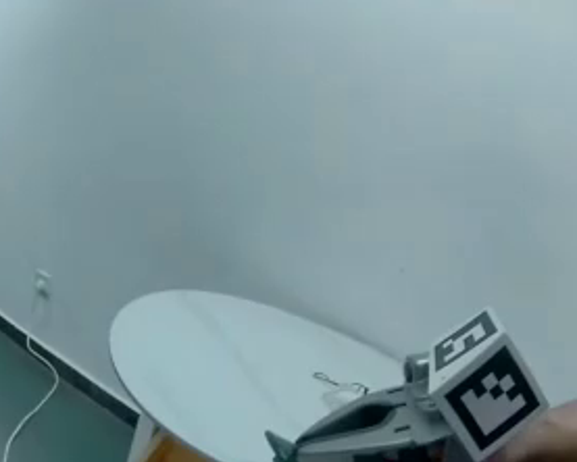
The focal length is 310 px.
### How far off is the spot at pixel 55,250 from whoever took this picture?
41.7 inches

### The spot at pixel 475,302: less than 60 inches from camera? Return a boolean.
true

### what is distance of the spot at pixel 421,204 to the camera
32.9 inches

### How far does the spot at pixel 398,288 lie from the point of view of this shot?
33.2 inches

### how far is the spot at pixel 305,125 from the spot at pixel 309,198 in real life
7.6 inches

